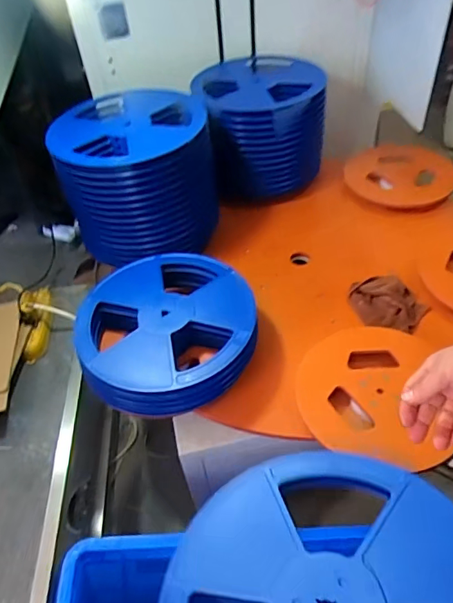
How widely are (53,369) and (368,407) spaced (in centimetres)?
64.7

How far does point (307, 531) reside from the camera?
0.752m

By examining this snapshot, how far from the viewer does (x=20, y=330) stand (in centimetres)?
101.7

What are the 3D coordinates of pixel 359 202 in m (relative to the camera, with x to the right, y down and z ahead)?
(0.339, -0.252, 1.213)

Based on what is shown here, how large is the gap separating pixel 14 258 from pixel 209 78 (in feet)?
3.273

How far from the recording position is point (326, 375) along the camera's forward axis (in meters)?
0.824

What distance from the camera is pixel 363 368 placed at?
2.738 ft

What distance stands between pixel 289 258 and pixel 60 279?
3.816ft

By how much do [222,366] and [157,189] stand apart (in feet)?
1.250

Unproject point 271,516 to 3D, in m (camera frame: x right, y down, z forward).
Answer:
(0.050, 0.235, 0.519)

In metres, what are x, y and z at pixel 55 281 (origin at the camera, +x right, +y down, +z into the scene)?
(-0.685, -0.081, 1.904)

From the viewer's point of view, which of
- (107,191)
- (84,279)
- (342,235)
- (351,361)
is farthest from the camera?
(84,279)

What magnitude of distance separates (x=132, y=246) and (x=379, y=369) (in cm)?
57.1

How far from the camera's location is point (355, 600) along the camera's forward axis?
0.441m

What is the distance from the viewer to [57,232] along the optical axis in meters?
2.000

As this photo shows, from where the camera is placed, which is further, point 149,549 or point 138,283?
point 138,283

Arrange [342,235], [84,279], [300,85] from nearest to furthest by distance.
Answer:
[300,85] → [342,235] → [84,279]

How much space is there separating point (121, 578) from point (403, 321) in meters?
0.691

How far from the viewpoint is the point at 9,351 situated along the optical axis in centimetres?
97.6

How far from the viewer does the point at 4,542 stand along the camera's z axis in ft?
2.567

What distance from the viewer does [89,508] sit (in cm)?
120.9

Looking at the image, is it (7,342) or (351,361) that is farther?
(7,342)
